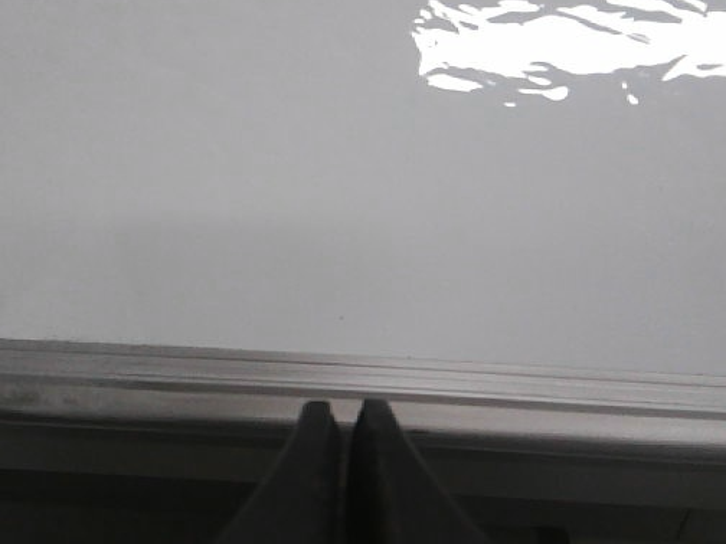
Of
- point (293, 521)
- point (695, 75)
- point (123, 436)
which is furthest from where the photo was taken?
point (695, 75)

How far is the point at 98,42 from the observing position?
0.194 metres

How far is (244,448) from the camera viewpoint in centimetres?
17.2

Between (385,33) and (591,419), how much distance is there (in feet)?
0.375

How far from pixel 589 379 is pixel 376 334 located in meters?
0.055

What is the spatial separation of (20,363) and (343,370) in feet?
0.262

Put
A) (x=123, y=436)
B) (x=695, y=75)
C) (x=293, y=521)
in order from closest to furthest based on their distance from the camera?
(x=293, y=521), (x=123, y=436), (x=695, y=75)

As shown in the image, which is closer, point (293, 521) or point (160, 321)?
point (293, 521)

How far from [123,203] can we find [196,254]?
0.024 meters

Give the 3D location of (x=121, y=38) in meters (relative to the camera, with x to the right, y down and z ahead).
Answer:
(-0.067, -0.065, 0.195)

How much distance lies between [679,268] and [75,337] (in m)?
0.157

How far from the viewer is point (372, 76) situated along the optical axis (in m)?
0.193

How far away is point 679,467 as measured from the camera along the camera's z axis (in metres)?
0.175

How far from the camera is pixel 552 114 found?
0.625ft

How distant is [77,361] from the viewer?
0.591 feet

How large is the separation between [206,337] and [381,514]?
0.113 m

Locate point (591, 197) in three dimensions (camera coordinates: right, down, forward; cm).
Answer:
(6.0, -2.0, 18.8)

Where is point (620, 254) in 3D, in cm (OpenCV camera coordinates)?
(6.6, -0.5, 18.6)

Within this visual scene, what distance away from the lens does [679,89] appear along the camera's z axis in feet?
0.626

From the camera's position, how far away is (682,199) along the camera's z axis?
0.615 ft

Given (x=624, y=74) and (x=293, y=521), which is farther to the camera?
(x=624, y=74)

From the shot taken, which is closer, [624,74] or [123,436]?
[123,436]

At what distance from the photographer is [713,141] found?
18.9 cm
